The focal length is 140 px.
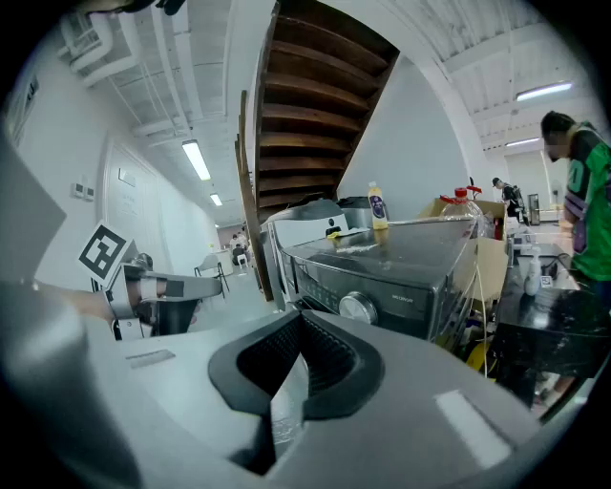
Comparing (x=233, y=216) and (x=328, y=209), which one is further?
(x=233, y=216)

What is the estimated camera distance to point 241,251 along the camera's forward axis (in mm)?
3805

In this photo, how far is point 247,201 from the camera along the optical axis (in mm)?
1745

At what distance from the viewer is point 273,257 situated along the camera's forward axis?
106.1 centimetres

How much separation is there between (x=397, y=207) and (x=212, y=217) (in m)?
4.428

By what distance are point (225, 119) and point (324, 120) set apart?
1.310 meters

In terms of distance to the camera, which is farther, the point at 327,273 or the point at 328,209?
the point at 328,209

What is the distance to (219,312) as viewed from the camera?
176.3cm

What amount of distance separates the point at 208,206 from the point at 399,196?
4526mm

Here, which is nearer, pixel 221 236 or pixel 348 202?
pixel 348 202

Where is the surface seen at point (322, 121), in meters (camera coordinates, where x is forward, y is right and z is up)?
(1.117, 0.167, 1.133)

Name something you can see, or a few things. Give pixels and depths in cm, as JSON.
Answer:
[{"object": "knob", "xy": [359, 308], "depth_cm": 17.8}]

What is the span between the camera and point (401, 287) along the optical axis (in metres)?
0.138

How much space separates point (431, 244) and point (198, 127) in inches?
97.42

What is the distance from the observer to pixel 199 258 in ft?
9.164

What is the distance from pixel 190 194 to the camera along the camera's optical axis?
2.777 metres

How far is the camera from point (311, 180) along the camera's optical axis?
1787 millimetres

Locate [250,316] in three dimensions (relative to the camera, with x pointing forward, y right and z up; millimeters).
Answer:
(1557, -640, -882)
